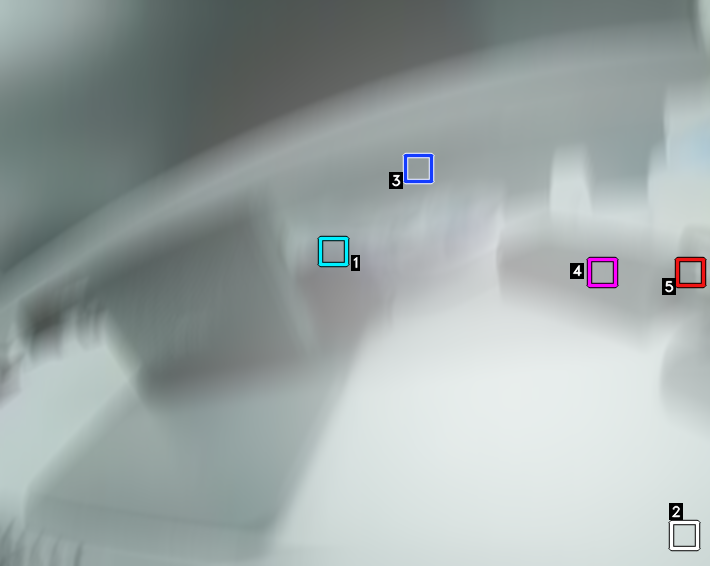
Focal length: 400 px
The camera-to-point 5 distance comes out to 18 centimeters.
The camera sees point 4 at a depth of 21 centimeters.
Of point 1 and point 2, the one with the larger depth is point 1.
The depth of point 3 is 46 centimeters.
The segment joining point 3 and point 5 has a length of 32 centimeters.
